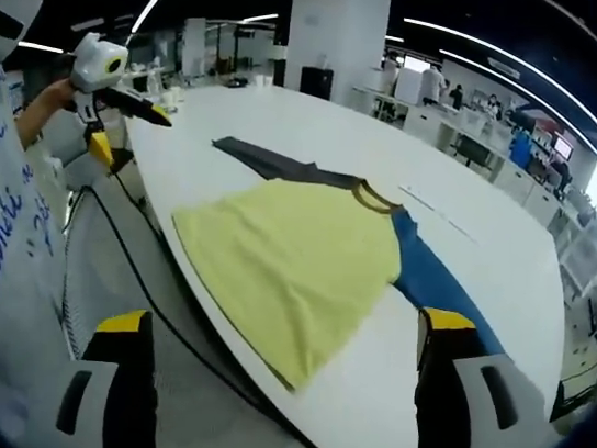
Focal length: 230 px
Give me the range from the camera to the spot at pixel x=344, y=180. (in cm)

57.1 cm

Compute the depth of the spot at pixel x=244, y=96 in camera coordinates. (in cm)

123.1 cm

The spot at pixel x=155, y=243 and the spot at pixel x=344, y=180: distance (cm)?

45.1 cm

